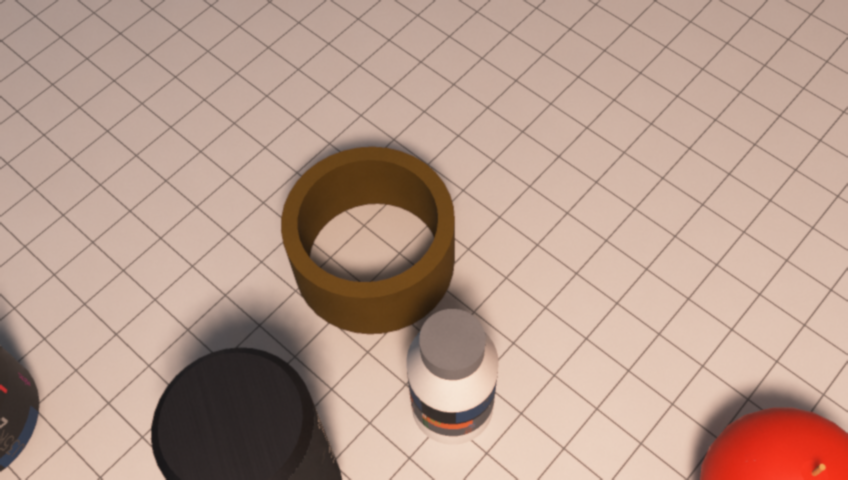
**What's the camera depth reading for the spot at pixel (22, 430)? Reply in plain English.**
Approximately 19.0 in.

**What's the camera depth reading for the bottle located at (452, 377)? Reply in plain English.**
Approximately 16.6 in.

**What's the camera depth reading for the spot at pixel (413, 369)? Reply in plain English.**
Approximately 17.2 in.

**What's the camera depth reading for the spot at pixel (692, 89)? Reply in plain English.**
Approximately 23.5 in.

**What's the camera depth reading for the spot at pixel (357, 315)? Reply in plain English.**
Approximately 19.7 in.

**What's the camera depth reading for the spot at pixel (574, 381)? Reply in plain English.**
Approximately 19.9 in.

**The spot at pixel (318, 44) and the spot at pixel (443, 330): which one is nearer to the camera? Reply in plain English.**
Looks like the spot at pixel (443, 330).

